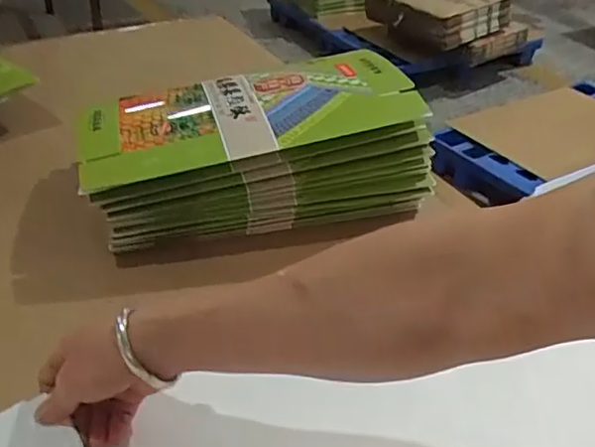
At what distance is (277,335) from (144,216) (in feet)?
1.084

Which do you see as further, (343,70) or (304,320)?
(343,70)

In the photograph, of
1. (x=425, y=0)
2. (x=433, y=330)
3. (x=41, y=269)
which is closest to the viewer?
(x=433, y=330)

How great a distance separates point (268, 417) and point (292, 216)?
10.80 inches

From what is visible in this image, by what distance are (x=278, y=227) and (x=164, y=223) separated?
0.436 feet

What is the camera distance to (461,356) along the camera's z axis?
1.014 feet

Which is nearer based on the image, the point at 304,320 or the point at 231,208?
the point at 304,320

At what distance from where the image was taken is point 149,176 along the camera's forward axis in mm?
593

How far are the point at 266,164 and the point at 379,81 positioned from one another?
0.577 ft

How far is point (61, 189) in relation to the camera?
0.698m

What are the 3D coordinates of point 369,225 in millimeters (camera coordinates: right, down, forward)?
(89, 3, 738)

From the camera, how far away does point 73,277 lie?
0.610 metres

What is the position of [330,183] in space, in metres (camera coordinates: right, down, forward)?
(0.038, -0.046, 0.685)

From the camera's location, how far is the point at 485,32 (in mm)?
2728

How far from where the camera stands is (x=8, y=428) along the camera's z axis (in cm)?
42.5

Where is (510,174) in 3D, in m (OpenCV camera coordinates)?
(0.719, -0.166, 2.015)

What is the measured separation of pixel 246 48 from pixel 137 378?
2.867ft

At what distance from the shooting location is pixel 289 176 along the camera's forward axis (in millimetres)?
661

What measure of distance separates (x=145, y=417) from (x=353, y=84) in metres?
0.430

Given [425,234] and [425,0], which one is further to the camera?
[425,0]

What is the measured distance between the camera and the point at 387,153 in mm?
690

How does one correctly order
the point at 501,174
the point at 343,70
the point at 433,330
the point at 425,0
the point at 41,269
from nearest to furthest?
the point at 433,330 < the point at 41,269 < the point at 343,70 < the point at 501,174 < the point at 425,0

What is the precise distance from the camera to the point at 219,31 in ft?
3.682
